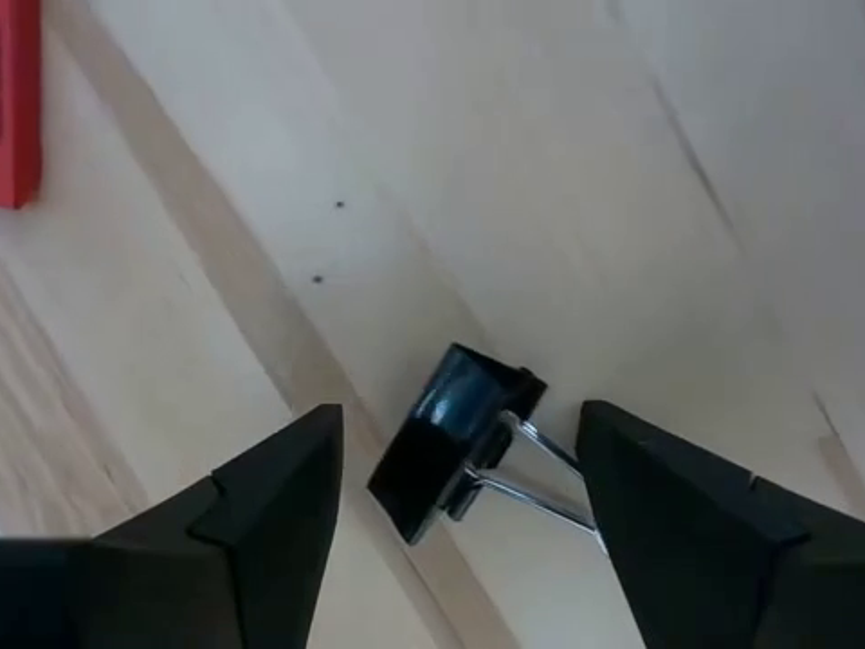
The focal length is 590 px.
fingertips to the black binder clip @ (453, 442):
0.016 meters
